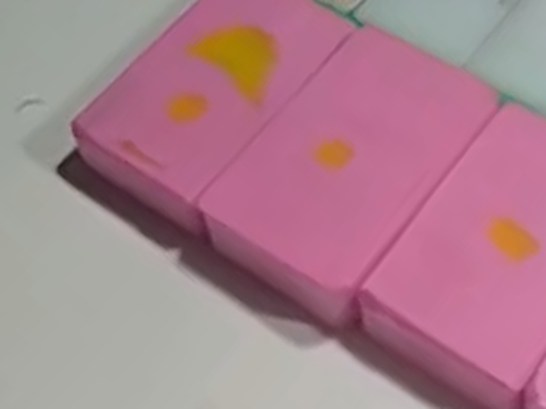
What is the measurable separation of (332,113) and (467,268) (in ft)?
0.180

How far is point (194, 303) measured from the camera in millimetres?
285

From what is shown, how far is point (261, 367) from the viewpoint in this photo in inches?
10.74

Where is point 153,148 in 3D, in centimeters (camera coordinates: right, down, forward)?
(-3.0, -1.4, 29.0)

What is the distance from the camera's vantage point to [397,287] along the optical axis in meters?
0.258

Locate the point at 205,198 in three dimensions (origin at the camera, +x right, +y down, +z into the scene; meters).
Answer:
(-0.016, -0.001, 0.278)

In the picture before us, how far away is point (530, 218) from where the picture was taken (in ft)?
0.858

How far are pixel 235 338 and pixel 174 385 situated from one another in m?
0.018

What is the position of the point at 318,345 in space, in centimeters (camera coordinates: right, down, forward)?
(1.1, 3.4, 27.5)

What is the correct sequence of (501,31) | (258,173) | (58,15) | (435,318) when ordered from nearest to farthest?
(435,318)
(258,173)
(501,31)
(58,15)

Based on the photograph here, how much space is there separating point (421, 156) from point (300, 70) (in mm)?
44

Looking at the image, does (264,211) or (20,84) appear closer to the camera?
(264,211)

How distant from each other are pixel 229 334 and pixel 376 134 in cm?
6.1

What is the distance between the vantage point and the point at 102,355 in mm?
278

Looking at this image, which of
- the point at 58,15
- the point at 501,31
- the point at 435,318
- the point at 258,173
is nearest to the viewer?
the point at 435,318

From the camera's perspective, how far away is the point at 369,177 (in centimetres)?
27.2

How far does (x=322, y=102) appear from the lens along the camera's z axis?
11.29 inches

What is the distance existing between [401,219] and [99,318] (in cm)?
7.9

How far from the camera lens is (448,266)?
258 millimetres

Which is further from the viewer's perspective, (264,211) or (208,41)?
(208,41)

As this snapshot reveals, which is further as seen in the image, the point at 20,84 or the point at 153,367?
the point at 20,84

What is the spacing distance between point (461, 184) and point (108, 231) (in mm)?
93

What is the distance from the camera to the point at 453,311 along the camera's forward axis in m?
0.253
